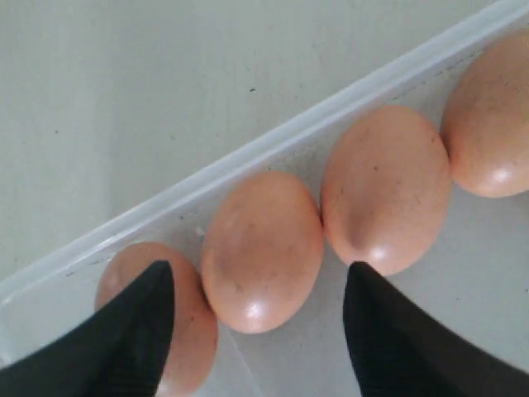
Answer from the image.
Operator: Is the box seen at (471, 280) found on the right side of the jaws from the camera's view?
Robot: yep
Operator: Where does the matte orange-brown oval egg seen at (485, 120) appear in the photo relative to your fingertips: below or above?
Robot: above
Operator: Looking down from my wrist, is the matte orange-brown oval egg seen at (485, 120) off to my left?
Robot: nope
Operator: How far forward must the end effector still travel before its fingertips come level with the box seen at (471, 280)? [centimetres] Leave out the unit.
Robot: 3.9
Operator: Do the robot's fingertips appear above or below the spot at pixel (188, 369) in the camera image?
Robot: above
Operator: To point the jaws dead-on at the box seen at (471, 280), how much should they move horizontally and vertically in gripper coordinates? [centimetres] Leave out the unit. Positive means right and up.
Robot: [8.5, -2.3]
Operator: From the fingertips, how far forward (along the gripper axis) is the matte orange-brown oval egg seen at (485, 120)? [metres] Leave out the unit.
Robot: 0.020
